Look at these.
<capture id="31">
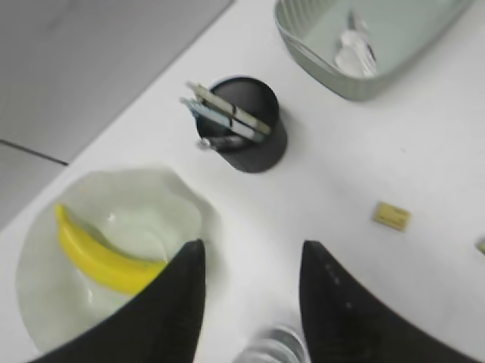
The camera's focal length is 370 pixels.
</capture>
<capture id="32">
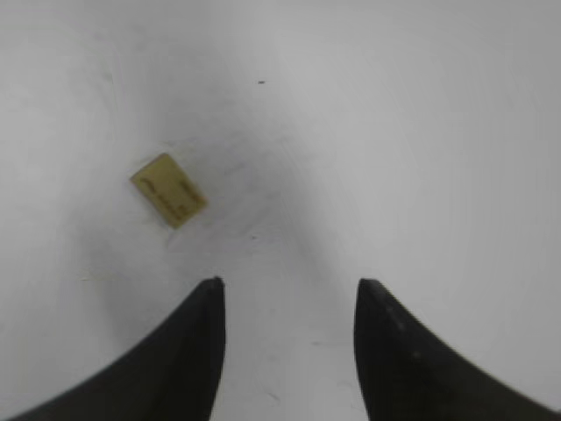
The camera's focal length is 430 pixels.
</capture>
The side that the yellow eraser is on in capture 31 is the right.
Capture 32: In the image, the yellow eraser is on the left.
